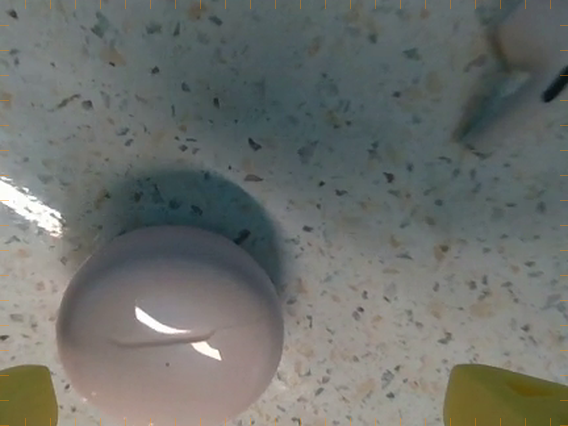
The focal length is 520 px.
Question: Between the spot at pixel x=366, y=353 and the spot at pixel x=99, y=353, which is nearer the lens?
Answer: the spot at pixel x=99, y=353

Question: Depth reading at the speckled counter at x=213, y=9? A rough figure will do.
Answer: 10 centimeters

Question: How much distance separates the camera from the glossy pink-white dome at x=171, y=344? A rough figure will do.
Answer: 10 centimeters

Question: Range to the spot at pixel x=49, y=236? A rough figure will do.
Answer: 11 centimeters

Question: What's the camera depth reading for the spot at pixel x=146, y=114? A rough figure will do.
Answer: 11 centimeters

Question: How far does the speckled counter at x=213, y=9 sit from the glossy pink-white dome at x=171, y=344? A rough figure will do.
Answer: 7 centimeters

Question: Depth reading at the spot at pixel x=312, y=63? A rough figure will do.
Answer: 11 centimeters

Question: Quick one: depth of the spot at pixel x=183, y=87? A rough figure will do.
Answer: 11 centimeters

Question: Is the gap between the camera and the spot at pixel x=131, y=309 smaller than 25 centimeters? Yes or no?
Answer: yes

